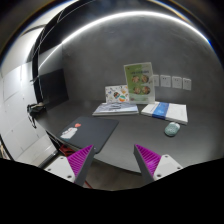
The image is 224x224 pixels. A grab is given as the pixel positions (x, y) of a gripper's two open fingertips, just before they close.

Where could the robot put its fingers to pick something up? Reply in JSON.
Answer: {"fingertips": [[165, 126], [179, 133]]}

